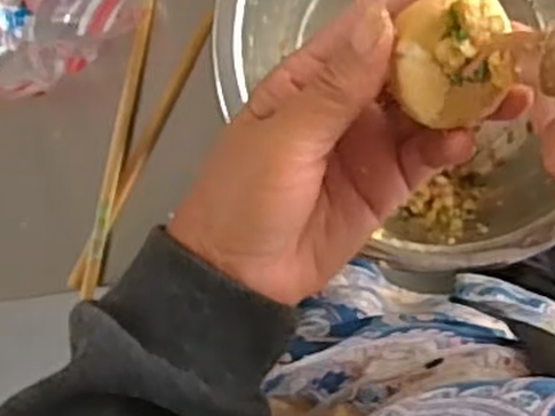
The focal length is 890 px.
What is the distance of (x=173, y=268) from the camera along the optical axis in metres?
0.35

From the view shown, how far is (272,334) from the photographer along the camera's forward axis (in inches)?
14.69

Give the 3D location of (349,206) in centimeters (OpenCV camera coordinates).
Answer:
(3.1, -0.1, 37.1)

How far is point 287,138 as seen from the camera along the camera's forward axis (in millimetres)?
331

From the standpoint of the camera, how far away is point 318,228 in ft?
1.20

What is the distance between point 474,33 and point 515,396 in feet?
0.42

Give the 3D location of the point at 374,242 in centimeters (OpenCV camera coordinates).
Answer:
(5.2, 1.8, 46.4)

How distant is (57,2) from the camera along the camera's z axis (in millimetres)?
518

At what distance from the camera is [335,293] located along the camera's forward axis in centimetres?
65.1

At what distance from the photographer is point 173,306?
1.130ft

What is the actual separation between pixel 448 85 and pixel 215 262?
0.363ft

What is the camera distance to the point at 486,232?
0.48m

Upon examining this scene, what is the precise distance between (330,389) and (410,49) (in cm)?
16.8

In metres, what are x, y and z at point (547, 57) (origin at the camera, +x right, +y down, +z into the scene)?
(0.086, -0.048, 0.277)

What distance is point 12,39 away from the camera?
1.701 ft
